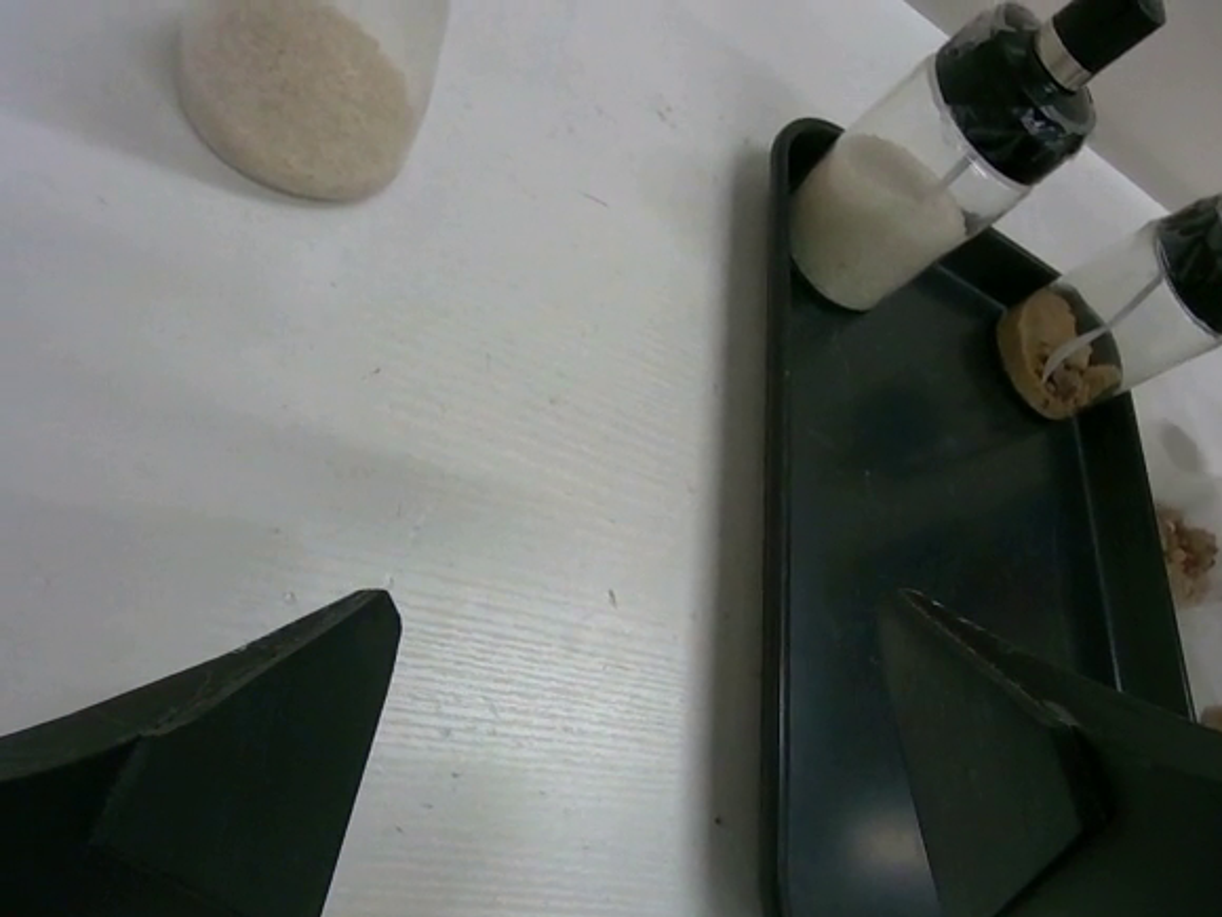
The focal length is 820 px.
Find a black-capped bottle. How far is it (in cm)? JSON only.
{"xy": [995, 110], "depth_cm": 27.2}
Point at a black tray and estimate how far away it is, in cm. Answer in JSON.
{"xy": [915, 475], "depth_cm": 34.6}
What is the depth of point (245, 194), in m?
0.23
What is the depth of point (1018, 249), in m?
0.41
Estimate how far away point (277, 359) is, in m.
0.22
